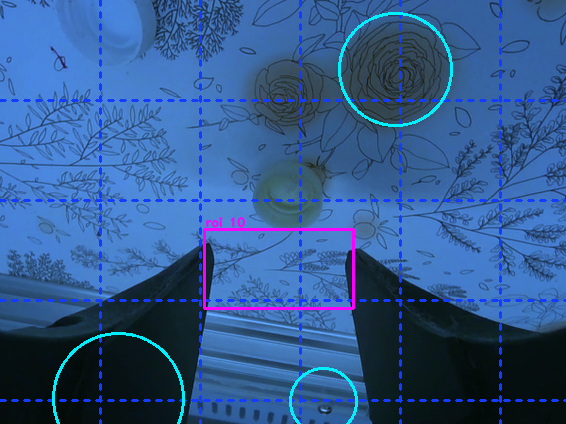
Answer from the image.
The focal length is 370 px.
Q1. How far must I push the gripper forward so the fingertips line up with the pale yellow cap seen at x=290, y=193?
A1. 0.032 m

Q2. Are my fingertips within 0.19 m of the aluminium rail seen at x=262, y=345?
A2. yes

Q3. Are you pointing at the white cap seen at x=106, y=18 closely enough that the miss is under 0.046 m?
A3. no

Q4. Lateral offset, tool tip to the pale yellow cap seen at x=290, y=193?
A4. right by 0.005 m

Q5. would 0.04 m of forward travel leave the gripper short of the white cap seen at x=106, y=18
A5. yes

